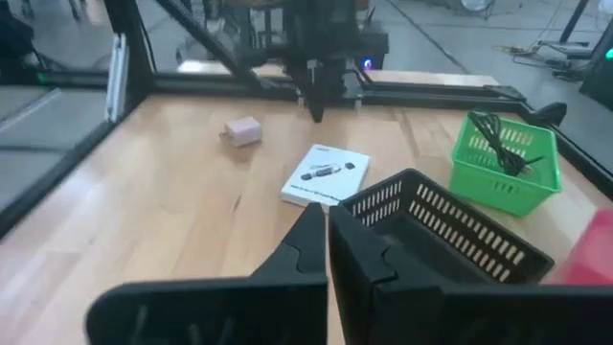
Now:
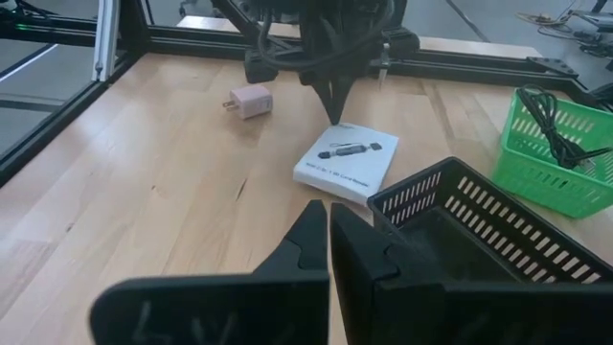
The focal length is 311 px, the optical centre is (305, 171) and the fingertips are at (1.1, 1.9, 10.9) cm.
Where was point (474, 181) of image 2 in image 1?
[429, 187]
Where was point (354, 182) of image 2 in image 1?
[331, 199]
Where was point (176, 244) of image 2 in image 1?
[182, 253]
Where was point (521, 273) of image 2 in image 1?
[478, 266]
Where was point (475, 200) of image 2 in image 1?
[431, 204]
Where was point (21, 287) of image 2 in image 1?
[54, 291]
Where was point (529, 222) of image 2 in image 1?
[478, 221]
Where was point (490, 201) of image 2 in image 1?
[444, 203]
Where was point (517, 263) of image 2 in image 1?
[473, 257]
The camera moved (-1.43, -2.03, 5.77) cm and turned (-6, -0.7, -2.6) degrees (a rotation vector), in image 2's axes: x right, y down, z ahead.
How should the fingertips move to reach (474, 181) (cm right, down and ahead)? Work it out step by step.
Same point in image 1: (429, 187)
Lens distortion: small
Corrected for the turn = (429, 187) rotated by (6, 0.7, 2.6) degrees = (433, 160)
Disparity in x = 433 − 474 = -41 px
Pixels from centre = 433 − 305 = 128 px
Depth = (focal length × move right − pixels from centre × move ahead) / disparity = (311 × (-1.43) − 128 × 5.77) / (-41) = (-444.73 − 738.56) / (-41) = -1183.29 / (-41) = 28.9 cm
Right of the camera ≈ 15.9 cm
Down from the camera ≈ 1.0 cm
From the fingertips = (right, down, depth) − fingertips = (15.9, 1.0, 28.9) − (1.1, 1.9, 10.9) = (14.8, -0.9, 18.0) cm
Between the fingers? no
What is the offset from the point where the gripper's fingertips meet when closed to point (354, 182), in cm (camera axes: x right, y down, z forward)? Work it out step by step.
Same point in image 1: (331, 199)
Lens distortion: small
Corrected for the turn = (331, 199) rotated by (6, 0.7, 2.6) degrees = (334, 168)
Disparity in x = 334 − 354 = -20 px
Pixels from centre = 334 − 305 = 29 px
Depth = (focal length × move right − pixels from centre × move ahead) / disparity = (311 × (-1.43) − 29 × 5.77) / (-20) = (-444.73 − 167.33) / (-20) = -612.06 / (-20) = 30.6 cm
Right of the camera = (x − centre x) × depth / focal length = (354 − 305) × 30.6 / 311 = 4.8 cm
Down from the camera = (y − centre y) × depth / focal length = (182 − 171) × 30.6 / 311 = 1.1 cm
From the fingertips = (right, down, depth) − fingertips = (4.8, 1.1, 30.6) − (1.1, 1.9, 10.9) = (3.7, -0.8, 19.7) cm
Between the fingers? no
